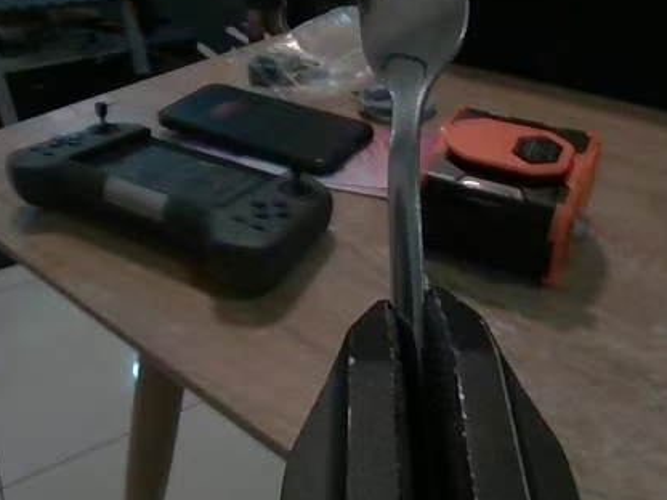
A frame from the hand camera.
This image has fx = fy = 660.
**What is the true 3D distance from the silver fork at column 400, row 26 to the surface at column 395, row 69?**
0.9 cm

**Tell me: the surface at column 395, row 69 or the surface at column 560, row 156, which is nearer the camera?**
The surface at column 395, row 69

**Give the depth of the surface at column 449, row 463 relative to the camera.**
7.2 cm

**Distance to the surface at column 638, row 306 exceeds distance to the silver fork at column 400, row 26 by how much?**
19.5 cm

